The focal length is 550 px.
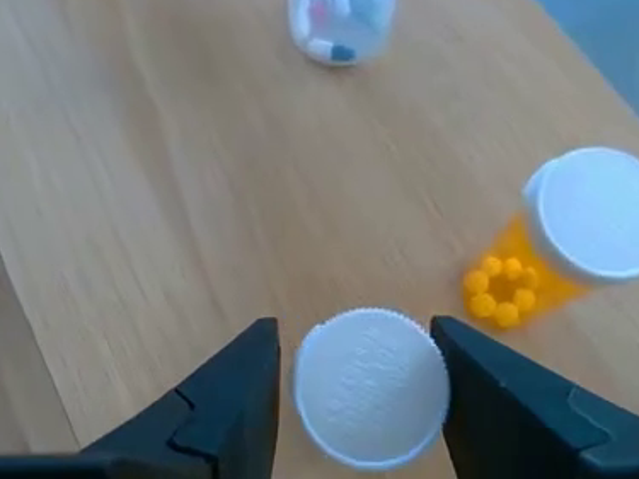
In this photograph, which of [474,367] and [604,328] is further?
[604,328]

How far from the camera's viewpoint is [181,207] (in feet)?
0.56

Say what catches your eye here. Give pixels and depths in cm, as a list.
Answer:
- white ribbed bottle cap (370, 384): 9.1 cm

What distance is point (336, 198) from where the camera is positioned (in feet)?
0.57

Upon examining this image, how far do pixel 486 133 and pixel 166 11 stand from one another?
11.9 centimetres

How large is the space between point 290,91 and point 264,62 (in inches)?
0.57

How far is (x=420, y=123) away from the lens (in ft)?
0.60

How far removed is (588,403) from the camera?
7.0 cm

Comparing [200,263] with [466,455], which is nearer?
[466,455]

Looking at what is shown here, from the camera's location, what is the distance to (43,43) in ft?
0.61

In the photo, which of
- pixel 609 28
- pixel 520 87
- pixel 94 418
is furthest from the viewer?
pixel 609 28

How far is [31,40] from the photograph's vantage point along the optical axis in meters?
0.19

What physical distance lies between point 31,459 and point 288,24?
0.18 metres

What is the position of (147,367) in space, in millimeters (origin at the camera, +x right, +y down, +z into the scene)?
(-47, 35, 151)

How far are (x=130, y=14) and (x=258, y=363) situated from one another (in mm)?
158

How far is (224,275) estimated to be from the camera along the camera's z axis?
0.16m

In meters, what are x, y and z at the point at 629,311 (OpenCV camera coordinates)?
(0.093, 0.021, 0.166)

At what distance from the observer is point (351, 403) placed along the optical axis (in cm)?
9.0
